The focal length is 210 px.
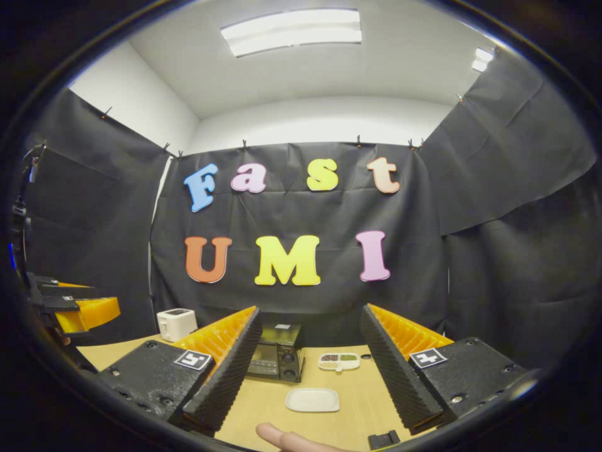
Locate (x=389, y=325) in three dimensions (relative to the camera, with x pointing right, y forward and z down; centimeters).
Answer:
(6.1, 11.5, 7.9)

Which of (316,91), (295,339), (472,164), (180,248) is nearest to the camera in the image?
(295,339)

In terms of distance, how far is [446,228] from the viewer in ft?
3.104

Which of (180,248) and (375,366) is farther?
(180,248)

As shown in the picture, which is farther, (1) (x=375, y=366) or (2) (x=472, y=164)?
(2) (x=472, y=164)

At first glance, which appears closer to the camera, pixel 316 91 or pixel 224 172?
pixel 224 172

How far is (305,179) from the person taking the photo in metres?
1.262

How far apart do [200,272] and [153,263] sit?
0.403 metres

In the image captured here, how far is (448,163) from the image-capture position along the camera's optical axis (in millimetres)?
920

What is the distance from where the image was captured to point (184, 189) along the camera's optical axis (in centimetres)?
127.0

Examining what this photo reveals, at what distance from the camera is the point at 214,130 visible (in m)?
2.017

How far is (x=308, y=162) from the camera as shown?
130.4 centimetres

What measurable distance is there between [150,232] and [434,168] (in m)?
2.007

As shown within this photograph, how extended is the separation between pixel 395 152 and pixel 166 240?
5.801ft

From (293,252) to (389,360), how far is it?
40.17 inches

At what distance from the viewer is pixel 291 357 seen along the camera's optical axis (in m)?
0.465

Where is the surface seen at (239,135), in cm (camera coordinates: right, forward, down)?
(-66.5, 188.3, -109.7)

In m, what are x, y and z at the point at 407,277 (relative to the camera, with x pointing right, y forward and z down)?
(0.587, 0.964, 0.320)

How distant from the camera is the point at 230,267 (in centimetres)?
105.9

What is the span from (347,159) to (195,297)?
1415 millimetres

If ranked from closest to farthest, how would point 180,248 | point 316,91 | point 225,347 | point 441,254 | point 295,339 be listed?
point 225,347 < point 295,339 < point 441,254 < point 180,248 < point 316,91

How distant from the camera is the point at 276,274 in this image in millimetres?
1047

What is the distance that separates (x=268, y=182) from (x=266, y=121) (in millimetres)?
1212
